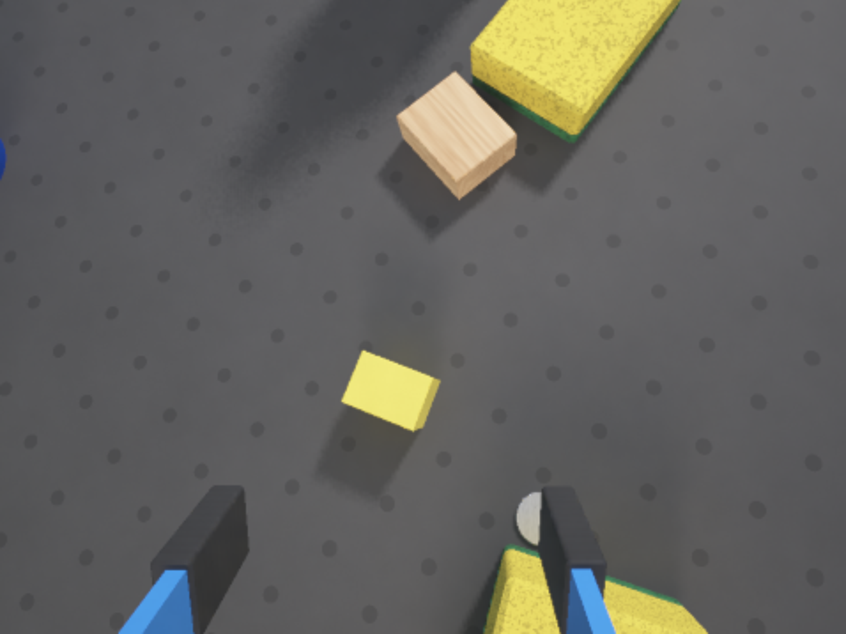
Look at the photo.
Prompt: left/right + up/down from the tool axis to the block @ x=457, y=135
Measure in cm. Number only. Count right and down as positive.
Response: (1.7, -9.4)

Prompt: how far to strafe and how far to raise or lower to aim at the sponge @ x=576, y=34
Measure in cm. Number only. Positive means right and down.
Response: (6.9, -13.7)

Prompt: What's the distance between the gripper's fingertips and the block @ x=392, y=392, in cm? Number only.
Response: 8.0

Prompt: Give the fingertip-relative position of point x=657, y=45, gripper frame. Measure in cm. Number only. Use signs: + is right and down and forward.
Response: (11.5, -14.0, 16.0)

